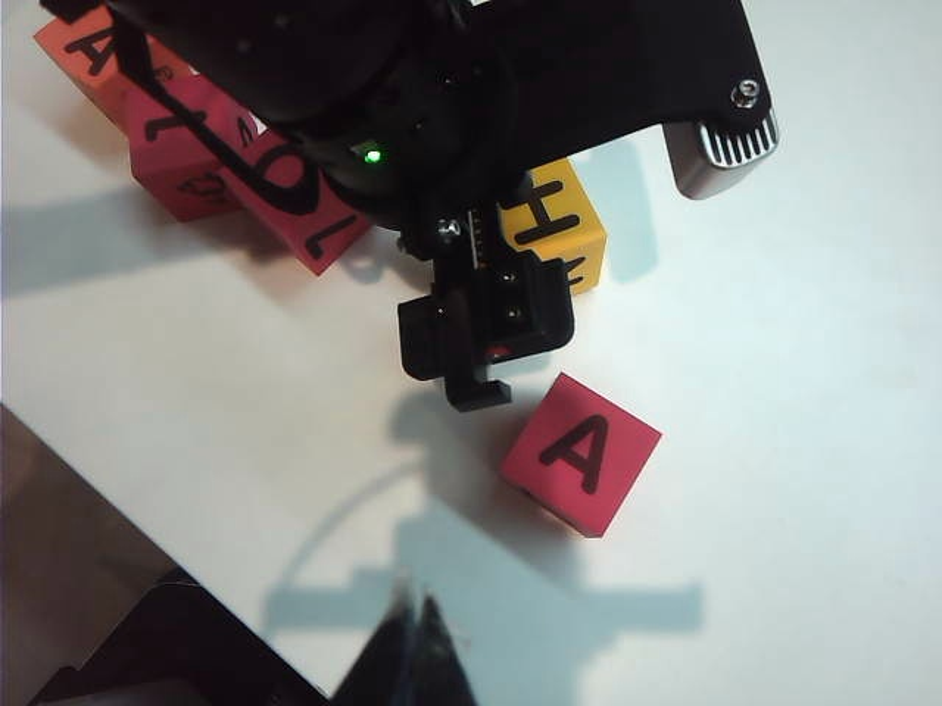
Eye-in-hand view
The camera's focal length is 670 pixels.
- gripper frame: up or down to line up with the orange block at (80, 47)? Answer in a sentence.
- It's up.
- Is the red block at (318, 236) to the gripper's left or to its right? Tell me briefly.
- Confirmed: left.
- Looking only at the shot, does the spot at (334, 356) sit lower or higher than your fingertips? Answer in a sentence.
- In the shot, the spot at (334, 356) appears higher than the fingertips.
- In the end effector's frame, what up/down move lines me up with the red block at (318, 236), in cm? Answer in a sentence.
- Move 4.2 centimetres down.
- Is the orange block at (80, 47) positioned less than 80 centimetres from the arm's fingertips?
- Yes
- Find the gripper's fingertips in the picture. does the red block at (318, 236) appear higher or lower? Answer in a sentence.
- In the picture, the red block at (318, 236) appears higher than the gripper's fingertips.
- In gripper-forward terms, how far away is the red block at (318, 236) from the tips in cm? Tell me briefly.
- About 24.5 centimetres, forward only.
